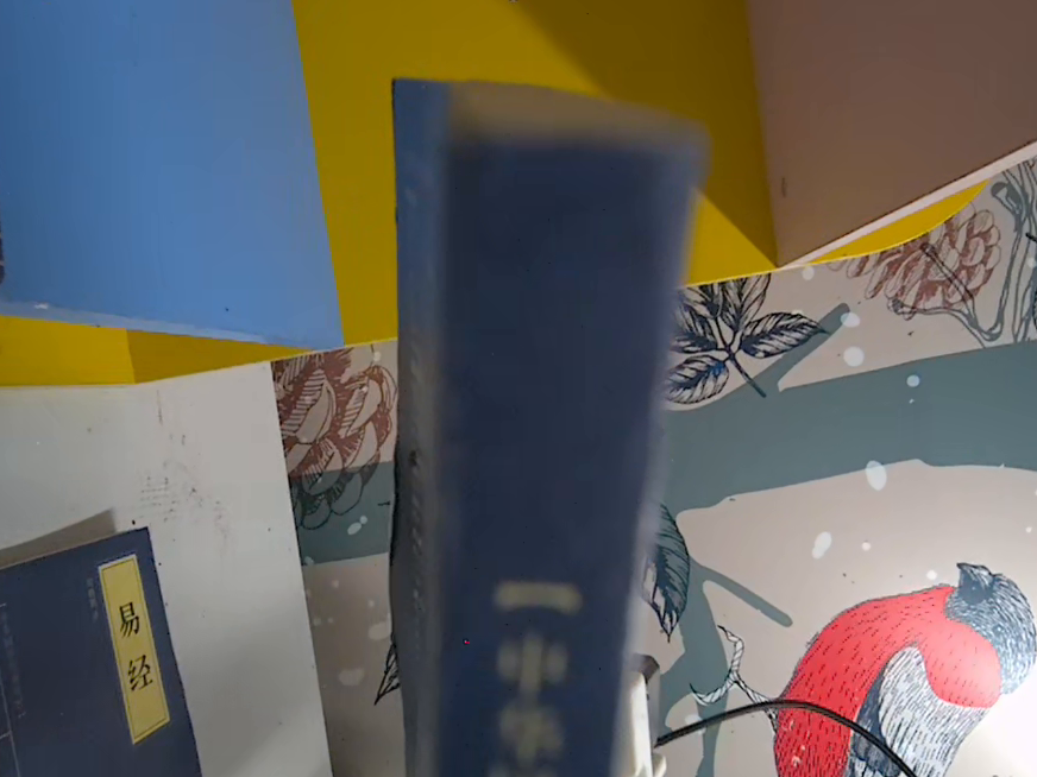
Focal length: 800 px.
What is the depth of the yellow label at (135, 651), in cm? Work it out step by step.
Physical size ≈ 9.2 cm
Edge pixels: (117, 560), (151, 733)
Apparent size = √((151 - 117)² + (733 - 560)²) = 176 px
Distance = focal length · physical size / apparent size = 800 · 9.2 / 176 = 41.8 cm
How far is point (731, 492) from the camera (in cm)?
75.3
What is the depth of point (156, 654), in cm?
45.9
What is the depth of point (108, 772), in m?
0.409
